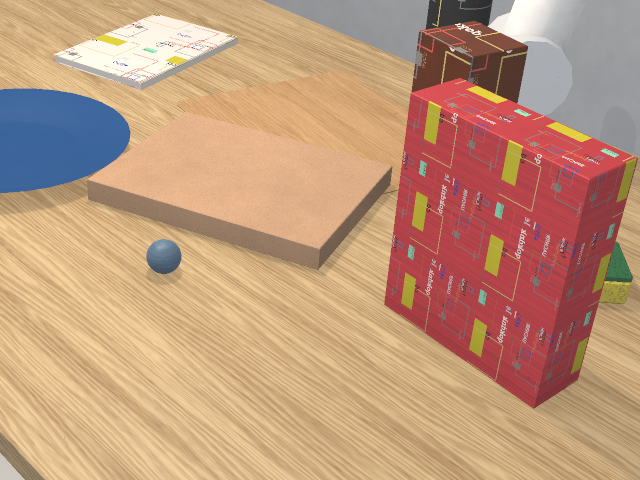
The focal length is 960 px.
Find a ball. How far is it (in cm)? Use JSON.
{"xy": [163, 256], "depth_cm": 85.3}
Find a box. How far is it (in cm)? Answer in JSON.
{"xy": [504, 235], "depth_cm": 71.6}
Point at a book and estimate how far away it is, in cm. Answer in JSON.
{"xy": [146, 51], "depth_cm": 129.8}
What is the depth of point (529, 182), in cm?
68.2
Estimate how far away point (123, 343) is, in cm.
78.5
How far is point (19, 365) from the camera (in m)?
0.753
